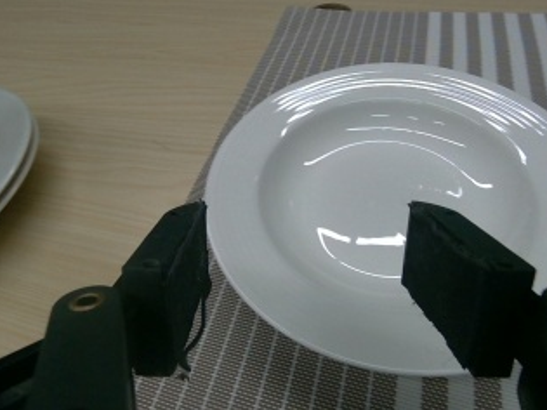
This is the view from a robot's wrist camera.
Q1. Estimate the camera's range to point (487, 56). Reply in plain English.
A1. 0.322 meters from the camera.

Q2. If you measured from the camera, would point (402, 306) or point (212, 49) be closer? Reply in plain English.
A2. Point (402, 306) sits closer.

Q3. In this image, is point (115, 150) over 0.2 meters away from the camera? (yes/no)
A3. yes

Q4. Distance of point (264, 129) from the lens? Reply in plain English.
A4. Somewhere near 0.254 meters.

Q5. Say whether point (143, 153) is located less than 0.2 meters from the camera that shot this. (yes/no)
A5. no

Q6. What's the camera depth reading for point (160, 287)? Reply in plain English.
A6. Roughly 0.068 meters.

